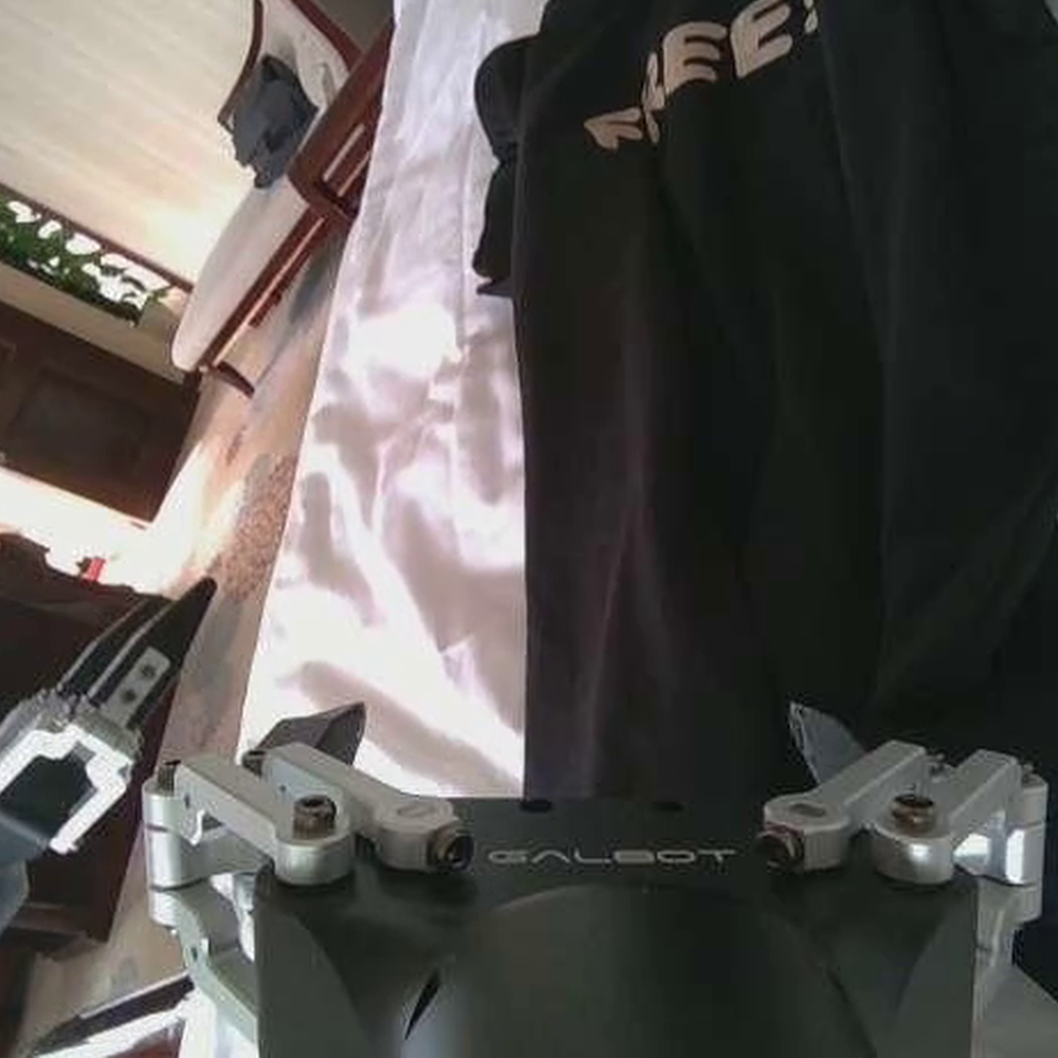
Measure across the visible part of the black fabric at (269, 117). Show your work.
Physical size ≈ 38.6 cm
Edge pixels: (244, 163), (294, 75)
Apparent size = √((294 - 244)² + (163 - 75)²) = 101 px
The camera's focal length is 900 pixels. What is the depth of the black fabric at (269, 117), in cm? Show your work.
Distance = focal length × physical size / apparent size = 900 × 38.6 / 101 = 344.0 cm
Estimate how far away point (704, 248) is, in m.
0.393
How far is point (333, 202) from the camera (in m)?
1.838
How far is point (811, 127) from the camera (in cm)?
38.5
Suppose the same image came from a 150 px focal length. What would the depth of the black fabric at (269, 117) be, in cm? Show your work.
Distance = focal length × physical size / apparent size = 150 × 38.6 / 101 = 57.3 cm
